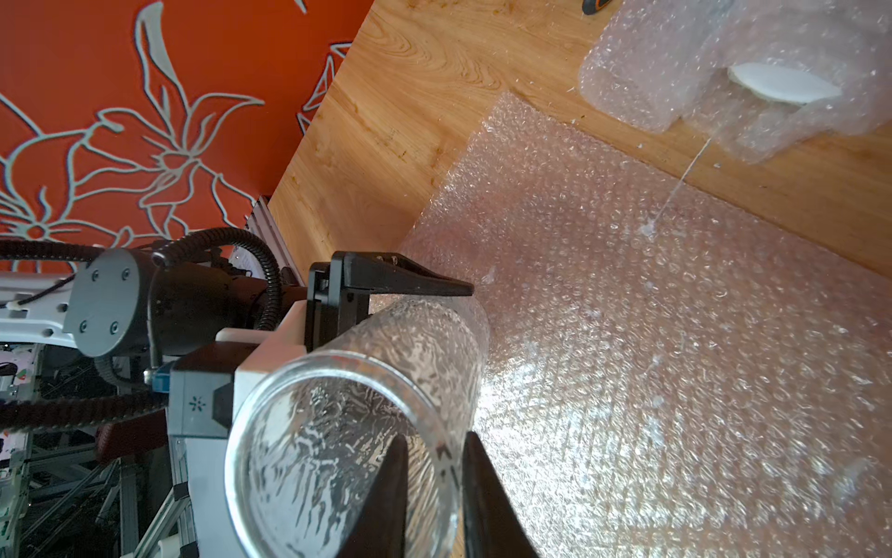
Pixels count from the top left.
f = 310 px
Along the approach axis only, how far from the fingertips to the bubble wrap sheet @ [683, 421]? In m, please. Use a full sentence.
In the gripper's forward direction, the gap from the tips to the bubble wrap sheet @ [683, 421] measures 0.093 m.

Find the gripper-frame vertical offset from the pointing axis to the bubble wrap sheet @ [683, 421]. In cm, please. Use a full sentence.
For the arm to point straight at the bubble wrap sheet @ [683, 421], its up/down shift in the tool frame is 10.0 cm down.

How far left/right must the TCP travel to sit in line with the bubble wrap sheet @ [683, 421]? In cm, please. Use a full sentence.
The left/right gap between the gripper fingers and the bubble wrap sheet @ [683, 421] measures 17.4 cm to the right.

